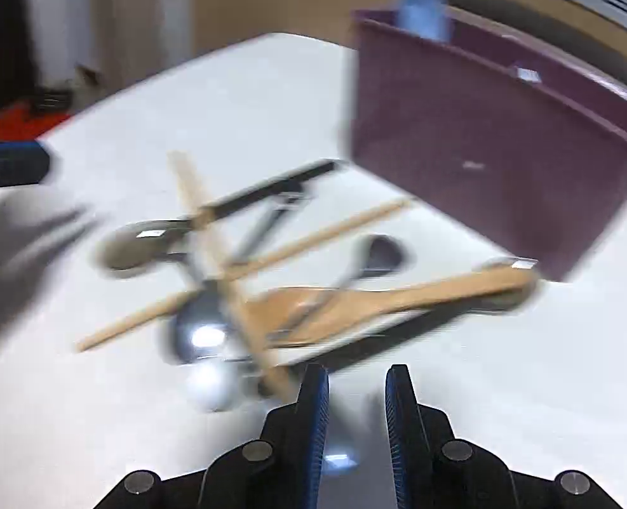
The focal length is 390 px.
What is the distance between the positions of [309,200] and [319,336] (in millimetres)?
96

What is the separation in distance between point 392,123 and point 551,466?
20.0cm

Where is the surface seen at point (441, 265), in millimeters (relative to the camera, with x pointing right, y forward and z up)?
(70, 206, -6)

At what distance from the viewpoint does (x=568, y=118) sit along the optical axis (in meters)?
0.142

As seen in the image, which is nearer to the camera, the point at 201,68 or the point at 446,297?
the point at 446,297

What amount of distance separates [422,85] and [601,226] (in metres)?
0.121

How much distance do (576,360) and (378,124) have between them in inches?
6.94

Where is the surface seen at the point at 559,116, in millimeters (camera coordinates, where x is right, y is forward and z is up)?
(110, 145, 65)

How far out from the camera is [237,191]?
239 mm

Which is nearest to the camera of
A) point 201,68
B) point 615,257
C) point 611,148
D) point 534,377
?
point 611,148

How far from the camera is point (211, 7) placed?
20.60 inches

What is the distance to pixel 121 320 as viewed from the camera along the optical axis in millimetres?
175

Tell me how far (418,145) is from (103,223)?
19.4 cm

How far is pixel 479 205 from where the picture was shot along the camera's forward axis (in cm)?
20.8

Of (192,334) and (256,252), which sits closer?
(192,334)

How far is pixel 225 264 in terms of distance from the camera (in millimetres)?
199

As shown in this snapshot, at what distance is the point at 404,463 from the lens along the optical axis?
7.5cm

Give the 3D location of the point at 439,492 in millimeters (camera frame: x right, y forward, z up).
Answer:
(25, 66, -48)

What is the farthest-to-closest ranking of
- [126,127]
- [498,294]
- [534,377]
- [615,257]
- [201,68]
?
[201,68], [126,127], [615,257], [498,294], [534,377]

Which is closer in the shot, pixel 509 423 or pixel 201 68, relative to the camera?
pixel 509 423

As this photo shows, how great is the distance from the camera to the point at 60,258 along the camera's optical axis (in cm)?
19.8

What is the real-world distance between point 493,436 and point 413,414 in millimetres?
83

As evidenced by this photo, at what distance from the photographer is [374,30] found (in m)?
0.185
